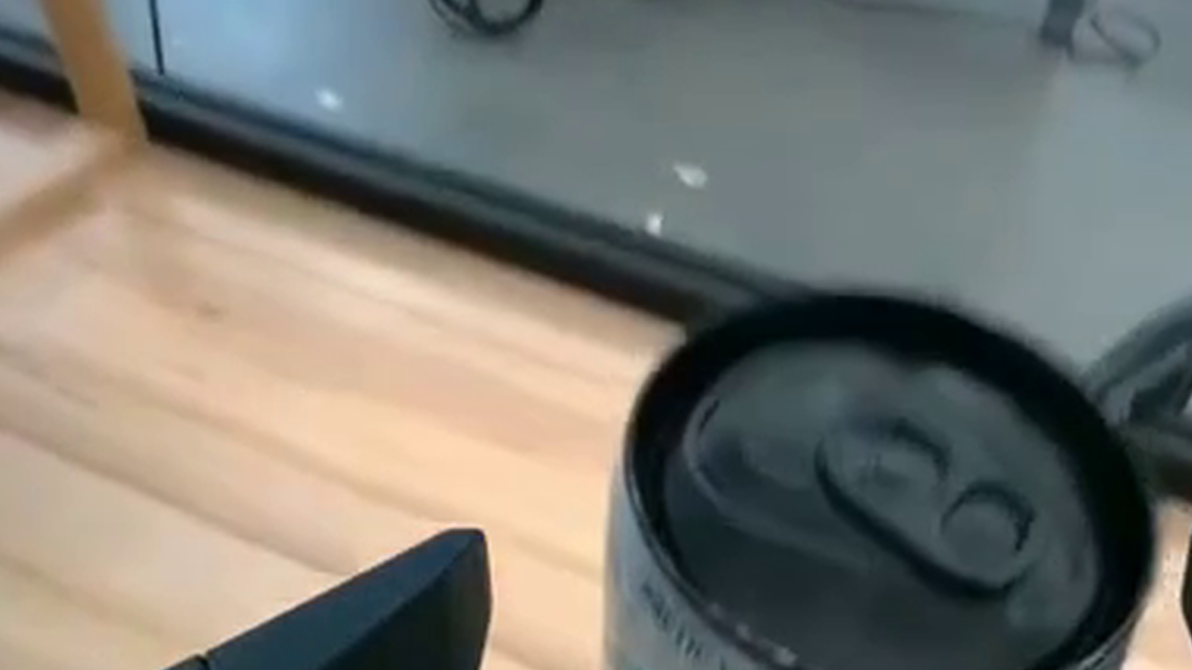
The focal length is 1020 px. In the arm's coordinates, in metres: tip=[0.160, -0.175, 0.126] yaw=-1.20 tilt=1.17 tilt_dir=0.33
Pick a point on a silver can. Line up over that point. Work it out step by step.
Silver can: pixel (879, 589)
Spot straight below the gripper: (848, 562)
Error right in the picture ≈ 0.000 m
Error up in the picture ≈ -0.012 m
Picture right, in the arm's axes = (cos(yaw), sin(yaw)) = (cos(-1.20), sin(-1.20)) = (0.362, -0.932)
Picture up, in the arm's axes = (-sin(yaw), cos(yaw)) = (0.932, 0.362)
Move = error right × picture right + error up × picture up = 0.000 × (0.362, -0.932) + (-0.012) × (0.932, 0.362) = (-0.011, -0.004) m
Goal = tip + move = (0.160, -0.175) + (-0.011, -0.004) = (0.149, -0.179) m
Length of the move = √((-0.011)² + (-0.004)²) = 0.012 m
Lined up already (within 0.02 m)? 0.012 < 0.02, so yes
